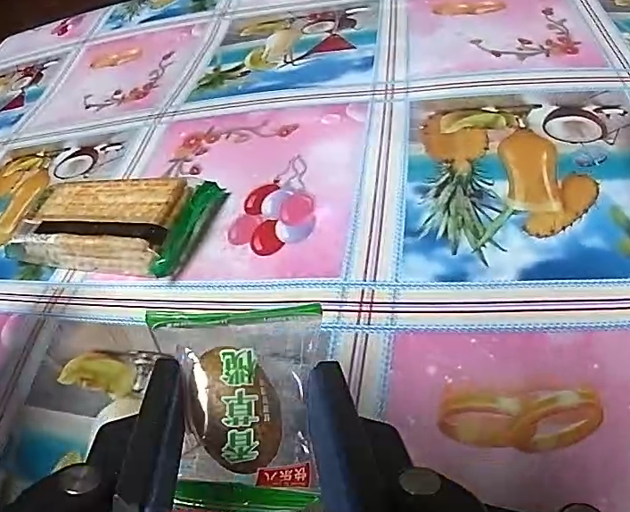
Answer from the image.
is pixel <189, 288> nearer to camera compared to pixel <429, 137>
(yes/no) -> Yes
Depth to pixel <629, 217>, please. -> 20.2cm
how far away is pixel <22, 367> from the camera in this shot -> 21.4cm
